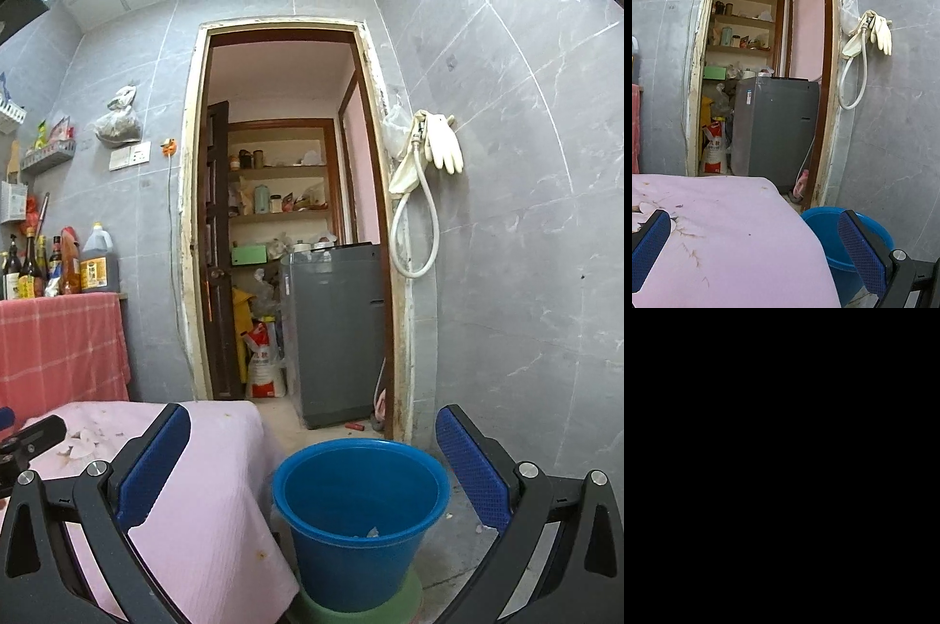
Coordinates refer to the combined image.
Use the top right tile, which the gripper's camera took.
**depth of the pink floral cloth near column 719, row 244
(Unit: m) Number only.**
0.234

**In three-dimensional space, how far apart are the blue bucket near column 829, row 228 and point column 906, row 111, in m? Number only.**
0.588

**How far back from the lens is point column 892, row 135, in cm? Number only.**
82.3

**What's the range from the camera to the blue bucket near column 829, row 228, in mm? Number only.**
579

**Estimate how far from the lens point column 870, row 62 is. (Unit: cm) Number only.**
90.7

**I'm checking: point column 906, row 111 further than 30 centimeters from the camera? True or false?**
True

